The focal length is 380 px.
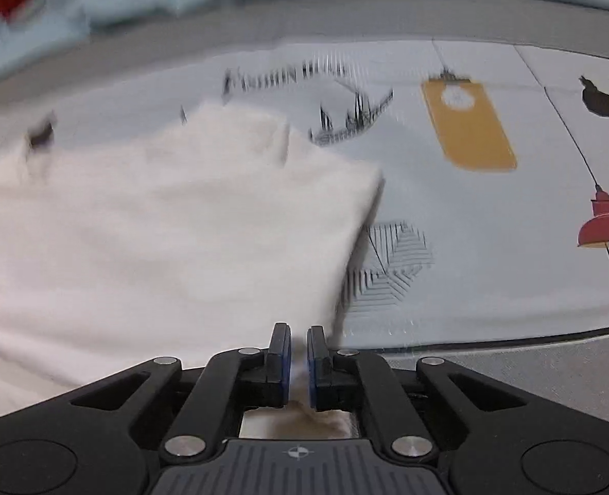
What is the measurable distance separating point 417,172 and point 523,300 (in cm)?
11.3

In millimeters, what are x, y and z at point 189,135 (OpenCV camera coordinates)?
(-97, -94, 306)

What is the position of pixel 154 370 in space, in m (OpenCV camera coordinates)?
(-0.036, 0.029, 0.083)

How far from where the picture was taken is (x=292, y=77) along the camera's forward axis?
1.086ft

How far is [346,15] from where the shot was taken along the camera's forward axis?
1.281ft

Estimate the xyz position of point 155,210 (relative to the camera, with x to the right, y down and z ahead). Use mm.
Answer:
(-109, -27, 267)

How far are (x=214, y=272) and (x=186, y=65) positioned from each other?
0.271 meters

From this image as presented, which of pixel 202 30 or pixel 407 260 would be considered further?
pixel 202 30

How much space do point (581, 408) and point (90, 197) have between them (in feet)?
1.246

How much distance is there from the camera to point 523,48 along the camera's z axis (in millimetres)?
331

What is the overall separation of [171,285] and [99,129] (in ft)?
0.727

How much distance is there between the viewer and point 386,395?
0.075 m

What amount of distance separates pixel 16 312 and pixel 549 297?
1.180ft

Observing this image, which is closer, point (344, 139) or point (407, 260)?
point (407, 260)

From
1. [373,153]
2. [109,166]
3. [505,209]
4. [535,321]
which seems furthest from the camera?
[109,166]

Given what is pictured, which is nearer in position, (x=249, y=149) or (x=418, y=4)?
(x=249, y=149)

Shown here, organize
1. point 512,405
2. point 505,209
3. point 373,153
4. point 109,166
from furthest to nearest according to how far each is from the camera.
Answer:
point 109,166, point 373,153, point 505,209, point 512,405

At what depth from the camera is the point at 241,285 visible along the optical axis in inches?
8.46

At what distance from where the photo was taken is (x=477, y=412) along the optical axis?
0.064 m

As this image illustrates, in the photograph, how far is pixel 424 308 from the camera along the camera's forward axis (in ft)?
0.669

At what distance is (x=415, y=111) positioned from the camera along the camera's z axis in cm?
28.9

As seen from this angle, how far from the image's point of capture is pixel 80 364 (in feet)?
0.646

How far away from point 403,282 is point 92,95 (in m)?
0.402
